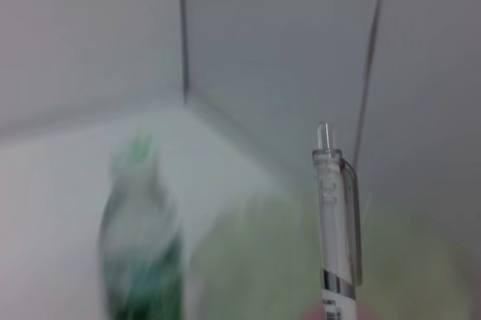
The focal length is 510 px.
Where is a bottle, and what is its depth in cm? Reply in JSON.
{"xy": [139, 237], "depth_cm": 34.4}
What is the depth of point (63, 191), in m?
0.634
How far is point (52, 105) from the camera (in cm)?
77.0
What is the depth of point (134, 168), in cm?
32.2
